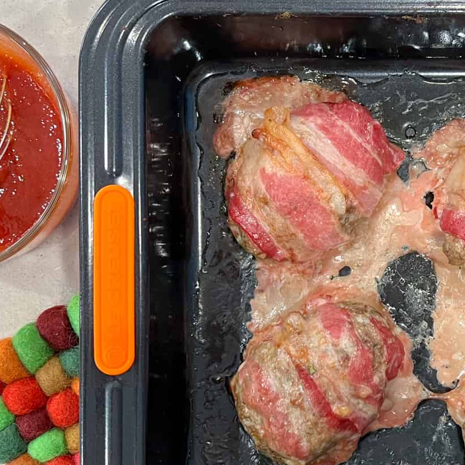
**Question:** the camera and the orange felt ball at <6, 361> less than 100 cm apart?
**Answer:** Yep

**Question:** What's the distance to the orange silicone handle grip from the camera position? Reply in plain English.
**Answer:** Around 40.5 cm.

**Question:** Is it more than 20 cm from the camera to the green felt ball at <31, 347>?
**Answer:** Yep

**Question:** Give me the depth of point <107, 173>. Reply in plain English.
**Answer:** About 40.8 cm.

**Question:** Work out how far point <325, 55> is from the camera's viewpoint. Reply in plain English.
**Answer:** Around 45.7 cm.

